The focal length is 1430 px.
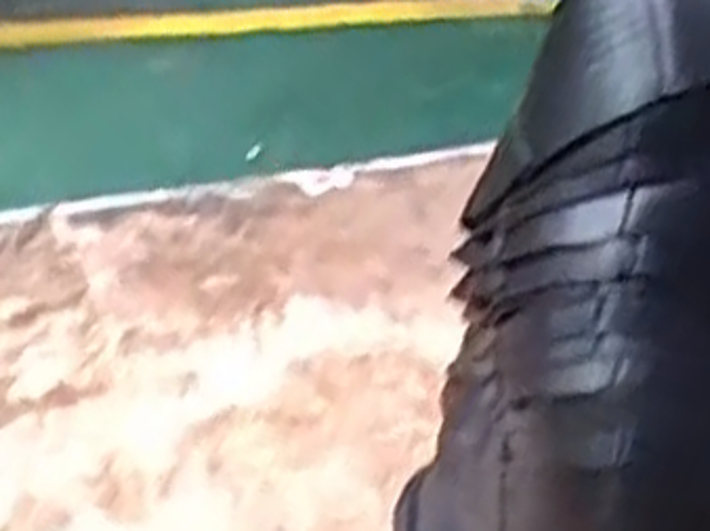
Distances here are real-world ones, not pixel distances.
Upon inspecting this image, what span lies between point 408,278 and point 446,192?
0.173 meters

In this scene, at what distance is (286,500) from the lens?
987 millimetres

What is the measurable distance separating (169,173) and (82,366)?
1642 millimetres

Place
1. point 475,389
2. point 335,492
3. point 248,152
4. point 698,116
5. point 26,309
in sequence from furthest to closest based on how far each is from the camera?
point 248,152, point 26,309, point 335,492, point 475,389, point 698,116

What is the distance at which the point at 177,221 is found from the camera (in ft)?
4.023

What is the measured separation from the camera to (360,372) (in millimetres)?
1055

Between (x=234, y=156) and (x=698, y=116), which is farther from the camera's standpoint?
(x=234, y=156)

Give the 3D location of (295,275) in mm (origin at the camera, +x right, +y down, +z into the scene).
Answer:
(-48, 8, 1151)

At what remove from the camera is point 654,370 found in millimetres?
667

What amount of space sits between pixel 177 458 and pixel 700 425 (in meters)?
0.442

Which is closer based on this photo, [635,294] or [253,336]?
[635,294]

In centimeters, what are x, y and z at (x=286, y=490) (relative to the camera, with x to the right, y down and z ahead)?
(-4.7, 15.5, 99.0)

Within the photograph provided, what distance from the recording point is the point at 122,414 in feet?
3.371

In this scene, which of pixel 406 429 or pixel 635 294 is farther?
pixel 406 429

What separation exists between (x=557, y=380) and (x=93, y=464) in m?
0.401

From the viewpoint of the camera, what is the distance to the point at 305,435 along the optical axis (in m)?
1.049

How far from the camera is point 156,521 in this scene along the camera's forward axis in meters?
0.944

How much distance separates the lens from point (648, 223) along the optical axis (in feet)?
2.202

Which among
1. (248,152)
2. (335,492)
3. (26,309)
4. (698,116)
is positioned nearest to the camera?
(698,116)

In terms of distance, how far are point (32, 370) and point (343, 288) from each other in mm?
262

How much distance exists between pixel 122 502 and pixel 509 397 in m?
0.319

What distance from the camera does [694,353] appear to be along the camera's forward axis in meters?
0.684

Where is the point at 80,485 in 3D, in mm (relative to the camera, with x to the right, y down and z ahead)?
(-186, 150, 970)
